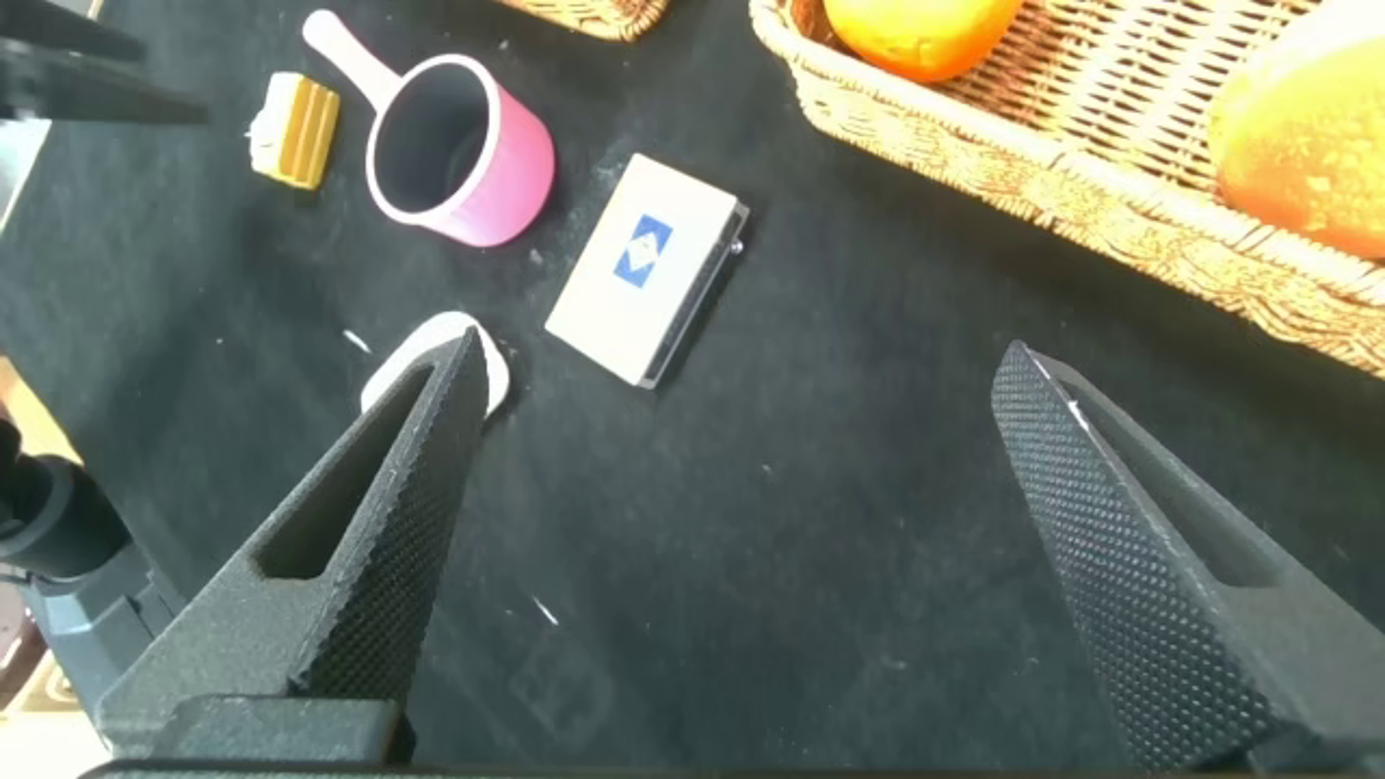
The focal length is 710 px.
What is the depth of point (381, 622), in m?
0.08
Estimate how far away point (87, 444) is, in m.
0.55
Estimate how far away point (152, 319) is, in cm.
52.8
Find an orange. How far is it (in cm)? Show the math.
Position in the image: (920, 40)
Edge pixels: (842, 41), (998, 41)
Apparent size = 998 − 842 = 156 px
True size ≈ 5.7 cm
Distance from the camera = focal length × true size ÷ apparent size = 710 × 5.7 ÷ 156 = 25.9 cm
